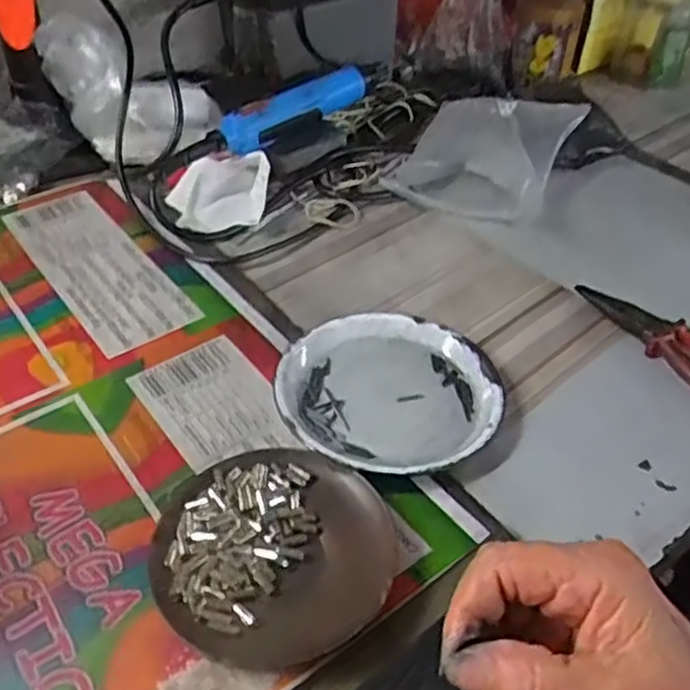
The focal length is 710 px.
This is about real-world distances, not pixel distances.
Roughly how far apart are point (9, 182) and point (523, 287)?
43.2 centimetres

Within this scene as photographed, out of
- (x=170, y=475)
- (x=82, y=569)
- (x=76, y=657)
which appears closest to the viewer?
(x=76, y=657)

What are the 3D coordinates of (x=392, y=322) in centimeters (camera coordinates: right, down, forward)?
(3.2, -1.5, 48.3)

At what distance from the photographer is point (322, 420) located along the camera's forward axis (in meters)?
0.422

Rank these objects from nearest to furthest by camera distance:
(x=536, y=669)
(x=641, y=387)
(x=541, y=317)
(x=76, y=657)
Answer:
(x=536, y=669) < (x=76, y=657) < (x=641, y=387) < (x=541, y=317)

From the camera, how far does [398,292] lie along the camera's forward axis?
1.720ft

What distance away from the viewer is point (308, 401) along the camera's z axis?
0.435 meters

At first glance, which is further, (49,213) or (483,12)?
(483,12)

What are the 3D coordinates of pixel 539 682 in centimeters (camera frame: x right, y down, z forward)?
(6.3, 10.9, 23.0)

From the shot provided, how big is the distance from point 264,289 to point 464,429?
0.191 metres

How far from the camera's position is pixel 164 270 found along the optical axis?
53.3cm

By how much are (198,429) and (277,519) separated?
0.286 feet

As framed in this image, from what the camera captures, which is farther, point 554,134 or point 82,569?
point 554,134

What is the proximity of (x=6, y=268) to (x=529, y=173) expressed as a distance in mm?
428

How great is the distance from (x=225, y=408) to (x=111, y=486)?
8.0 cm

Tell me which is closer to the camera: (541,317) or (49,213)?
(541,317)

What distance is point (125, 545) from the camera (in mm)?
362

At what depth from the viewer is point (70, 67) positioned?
590 mm

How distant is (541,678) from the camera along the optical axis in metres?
0.230

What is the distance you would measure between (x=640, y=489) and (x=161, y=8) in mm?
598

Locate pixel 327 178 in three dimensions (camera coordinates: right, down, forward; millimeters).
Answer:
(-15, -150, 641)

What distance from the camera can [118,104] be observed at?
1.956 feet

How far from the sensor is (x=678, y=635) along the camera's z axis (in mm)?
240
